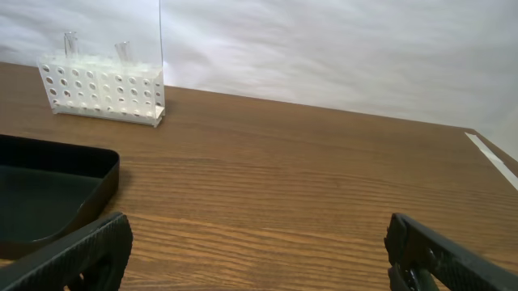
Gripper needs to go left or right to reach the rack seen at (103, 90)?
left
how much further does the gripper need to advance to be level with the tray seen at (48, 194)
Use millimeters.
138
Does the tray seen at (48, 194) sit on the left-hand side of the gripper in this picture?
Yep.
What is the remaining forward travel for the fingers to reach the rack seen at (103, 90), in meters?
0.322
